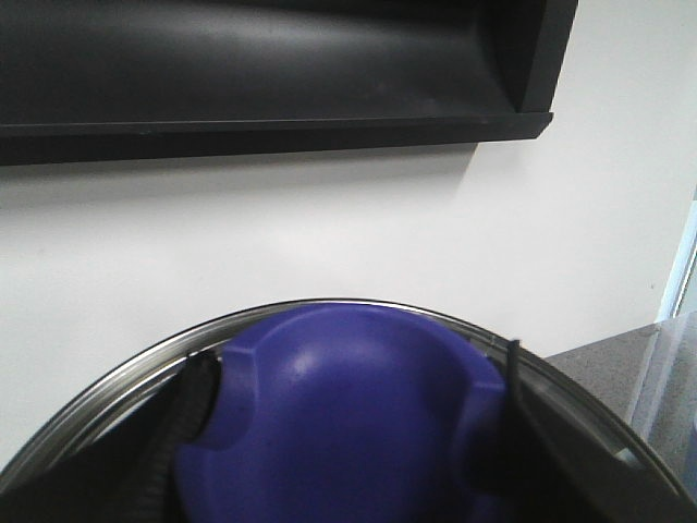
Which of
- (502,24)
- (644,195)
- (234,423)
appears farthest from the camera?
(644,195)

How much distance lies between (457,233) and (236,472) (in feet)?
1.48

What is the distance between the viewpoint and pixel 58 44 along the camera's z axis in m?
0.29

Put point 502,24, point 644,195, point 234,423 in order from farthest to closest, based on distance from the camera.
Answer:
point 644,195 > point 502,24 > point 234,423

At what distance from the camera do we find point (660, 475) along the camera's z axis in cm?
14.7

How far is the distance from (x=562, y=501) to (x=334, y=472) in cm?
4.0

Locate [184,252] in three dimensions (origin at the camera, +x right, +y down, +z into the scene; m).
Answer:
(-0.121, 0.009, 0.395)

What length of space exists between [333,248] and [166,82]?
201 millimetres

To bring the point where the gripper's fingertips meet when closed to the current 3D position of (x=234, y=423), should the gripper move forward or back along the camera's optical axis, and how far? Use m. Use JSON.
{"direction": "back", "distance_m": 0.019}

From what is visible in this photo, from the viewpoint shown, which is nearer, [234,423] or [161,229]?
[234,423]

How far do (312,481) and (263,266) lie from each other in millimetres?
340

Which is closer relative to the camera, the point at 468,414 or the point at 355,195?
the point at 468,414

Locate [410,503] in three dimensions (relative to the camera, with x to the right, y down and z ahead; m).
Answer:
(0.011, 0.047, 0.096)

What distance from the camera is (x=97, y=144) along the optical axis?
286 mm

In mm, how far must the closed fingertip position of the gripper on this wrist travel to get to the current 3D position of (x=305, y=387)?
15

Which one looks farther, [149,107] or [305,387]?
[149,107]

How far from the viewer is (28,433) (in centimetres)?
38.4

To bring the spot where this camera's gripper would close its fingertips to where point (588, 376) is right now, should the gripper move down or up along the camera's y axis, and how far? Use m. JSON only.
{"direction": "down", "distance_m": 0.134}

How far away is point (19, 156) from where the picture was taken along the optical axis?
0.894 feet

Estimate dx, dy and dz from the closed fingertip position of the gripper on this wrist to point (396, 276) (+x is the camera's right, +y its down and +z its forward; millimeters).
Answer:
(45, 1, 387)

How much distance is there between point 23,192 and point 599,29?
495 mm

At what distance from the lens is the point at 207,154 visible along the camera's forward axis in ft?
1.05

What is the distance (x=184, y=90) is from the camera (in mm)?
315

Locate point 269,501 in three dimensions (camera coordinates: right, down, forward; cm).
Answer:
(-1.4, 4.5, 9.4)

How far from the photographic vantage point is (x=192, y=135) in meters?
0.31

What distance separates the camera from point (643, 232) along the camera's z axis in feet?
2.20

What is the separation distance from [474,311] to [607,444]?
0.42 m
